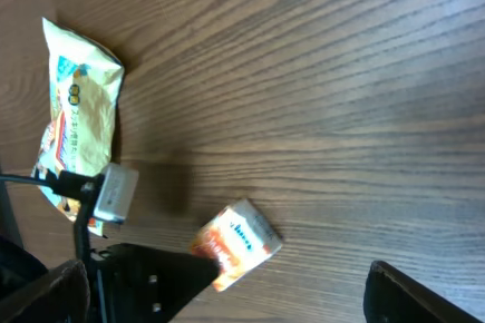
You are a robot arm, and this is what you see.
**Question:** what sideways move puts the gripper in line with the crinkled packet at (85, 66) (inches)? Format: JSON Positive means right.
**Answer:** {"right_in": -5.1}

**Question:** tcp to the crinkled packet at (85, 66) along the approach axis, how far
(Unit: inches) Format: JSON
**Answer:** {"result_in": 10.3}

